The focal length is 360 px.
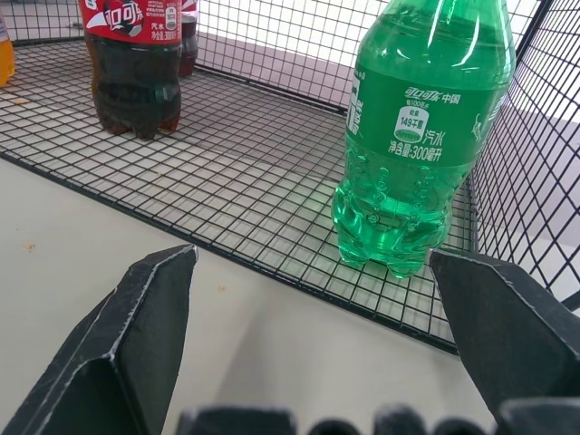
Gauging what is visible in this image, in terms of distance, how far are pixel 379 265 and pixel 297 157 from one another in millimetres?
125

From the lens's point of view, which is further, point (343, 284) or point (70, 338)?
point (343, 284)

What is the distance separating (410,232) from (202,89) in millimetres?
287

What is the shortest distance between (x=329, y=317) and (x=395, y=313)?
3.2 cm

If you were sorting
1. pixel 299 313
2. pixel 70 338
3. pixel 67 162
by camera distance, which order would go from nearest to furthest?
pixel 70 338 → pixel 299 313 → pixel 67 162

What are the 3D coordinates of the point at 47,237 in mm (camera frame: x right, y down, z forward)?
(-111, 10, 168)

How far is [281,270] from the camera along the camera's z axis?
6.97 inches

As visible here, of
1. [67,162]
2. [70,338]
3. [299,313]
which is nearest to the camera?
[70,338]

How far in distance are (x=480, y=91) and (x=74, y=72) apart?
1.177ft

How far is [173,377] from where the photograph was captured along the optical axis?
0.262 feet

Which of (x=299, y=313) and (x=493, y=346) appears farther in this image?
(x=299, y=313)

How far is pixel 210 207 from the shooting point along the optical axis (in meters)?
0.21

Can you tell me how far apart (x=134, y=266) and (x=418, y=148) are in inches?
4.61

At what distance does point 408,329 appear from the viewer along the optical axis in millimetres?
157

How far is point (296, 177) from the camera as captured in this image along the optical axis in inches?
10.25

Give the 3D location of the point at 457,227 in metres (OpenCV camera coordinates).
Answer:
(0.113, 0.007, 0.236)

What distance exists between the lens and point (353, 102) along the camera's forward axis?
160 mm

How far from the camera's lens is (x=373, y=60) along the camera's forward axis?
0.14m

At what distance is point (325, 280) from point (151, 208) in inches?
4.04

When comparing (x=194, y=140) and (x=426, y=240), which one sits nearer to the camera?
(x=426, y=240)

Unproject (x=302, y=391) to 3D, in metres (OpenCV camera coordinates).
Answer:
(0.006, 0.063, 0.128)

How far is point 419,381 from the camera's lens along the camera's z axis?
0.14 m

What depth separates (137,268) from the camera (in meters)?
0.08
